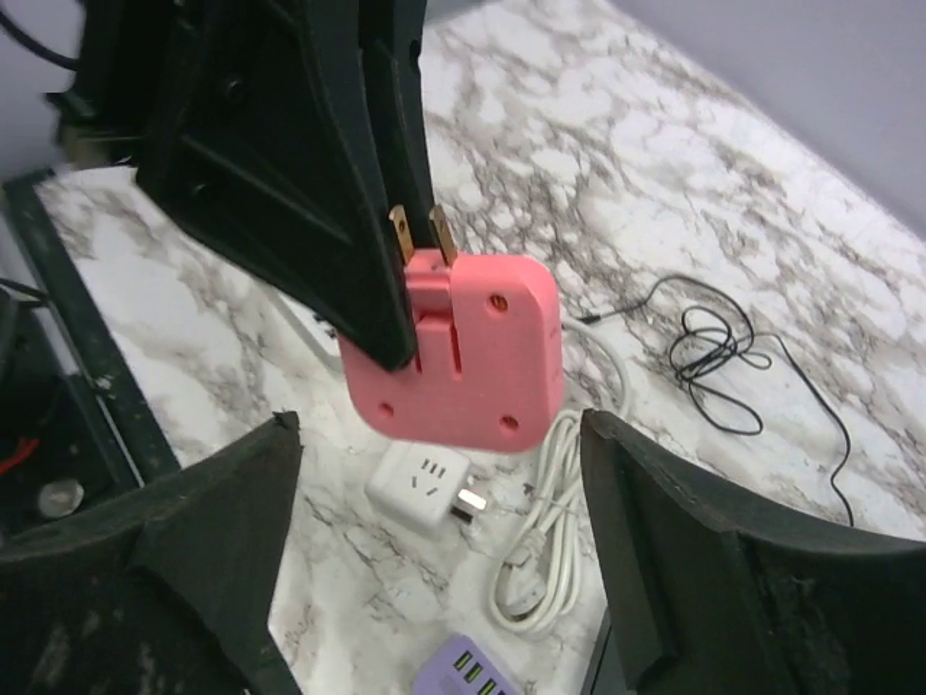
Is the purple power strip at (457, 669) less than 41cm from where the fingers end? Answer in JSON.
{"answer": true}
